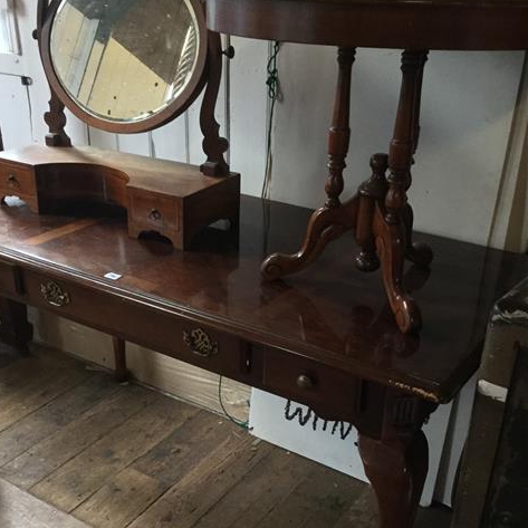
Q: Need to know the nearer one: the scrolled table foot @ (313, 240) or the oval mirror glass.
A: the scrolled table foot
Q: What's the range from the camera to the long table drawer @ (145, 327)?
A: 2.18 m
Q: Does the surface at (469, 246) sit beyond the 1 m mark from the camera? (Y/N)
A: Y
